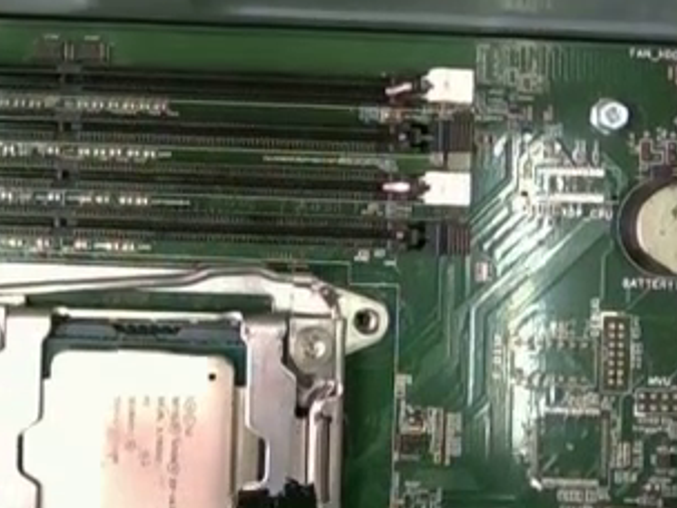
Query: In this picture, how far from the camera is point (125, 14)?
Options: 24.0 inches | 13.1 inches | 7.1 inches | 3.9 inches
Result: 7.1 inches
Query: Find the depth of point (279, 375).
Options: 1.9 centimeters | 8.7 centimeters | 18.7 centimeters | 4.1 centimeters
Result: 18.7 centimeters
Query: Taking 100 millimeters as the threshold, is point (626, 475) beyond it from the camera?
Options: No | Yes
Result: Yes
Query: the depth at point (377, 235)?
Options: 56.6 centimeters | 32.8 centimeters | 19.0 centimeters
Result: 19.0 centimeters
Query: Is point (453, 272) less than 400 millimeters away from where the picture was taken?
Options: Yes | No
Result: Yes
